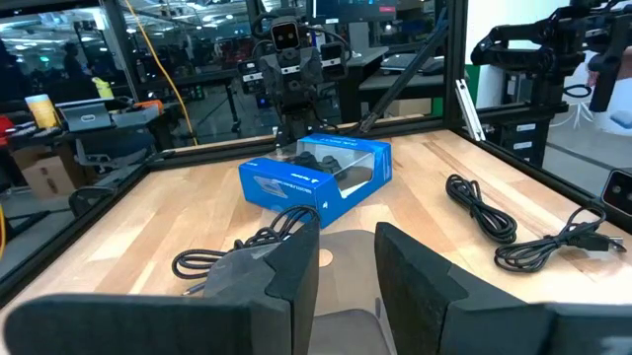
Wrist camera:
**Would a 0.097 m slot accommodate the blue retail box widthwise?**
no

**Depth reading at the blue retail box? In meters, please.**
0.466 m

